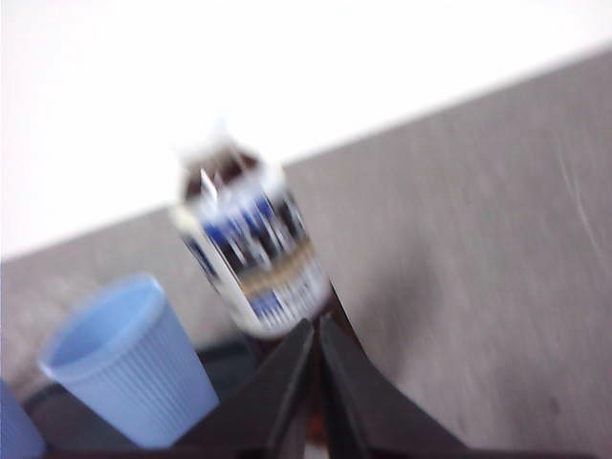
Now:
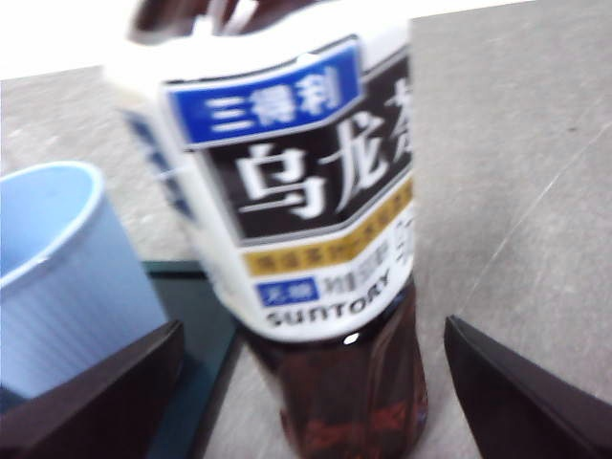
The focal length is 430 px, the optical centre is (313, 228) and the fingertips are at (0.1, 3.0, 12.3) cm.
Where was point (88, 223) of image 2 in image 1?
[163, 314]
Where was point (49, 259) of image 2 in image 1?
[149, 335]
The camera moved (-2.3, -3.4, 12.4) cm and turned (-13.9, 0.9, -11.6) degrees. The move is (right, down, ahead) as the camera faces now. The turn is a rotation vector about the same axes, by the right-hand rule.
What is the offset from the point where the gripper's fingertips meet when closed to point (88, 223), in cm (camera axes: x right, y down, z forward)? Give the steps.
Match in image 1: (163, 314)
Lens distortion: small
With the camera's turn undone = (163, 314) rotated by (13.9, -0.9, 11.6) degrees = (153, 177)
Shift in x = 153 − 88 = 65 px
Pixels from centre = 153 − 313 = -160 px
Depth = (focal length × move right − pixels from centre × move ahead) / shift = (430 × (-2.3) − (-160) × 12.4) / 65 = (-989 − (-1984)) / 65 = 995 / 65 = 15.3 cm
Right of the camera = (x − centre x) × depth / focal length = (88 − 313) × 15.3 / 430 = -8.0 cm
Down from the camera = (y − centre y) × depth / focal length = (223 − 228) × 15.3 / 430 = -0.2 cm
From the fingertips = (right, down, depth) − fingertips = (-8.0, -0.2, 15.3) − (0.1, 3.0, 12.3) = (-8.1, -3.2, 3.0) cm
Would the fingertips close on that exact spot? no
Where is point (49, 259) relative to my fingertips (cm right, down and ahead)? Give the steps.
Match in image 1: (149, 335)
Lens distortion: small
With the camera's turn undone = (149, 335) rotated by (13.9, -0.9, 11.6) degrees = (137, 195)
Shift in x = 137 − 49 = 88 px
Pixels from centre = 137 − 313 = -176 px
Depth = (focal length × move right − pixels from centre × move ahead) / shift = (430 × (-2.3) − (-176) × 12.4) / 88 = (-989 − (-2182.4)) / 88 = 1193.4 / 88 = 13.6 cm
Right of the camera = (x − centre x) × depth / focal length = (49 − 313) × 13.6 / 430 = -8.3 cm
Down from the camera = (y − centre y) × depth / focal length = (259 − 228) × 13.6 / 430 = 1.0 cm
From the fingertips = (right, down, depth) − fingertips = (-8.3, 1.0, 13.6) − (0.1, 3.0, 12.3) = (-8.4, -2.0, 1.3) cm
Would the fingertips close on that exact spot? no
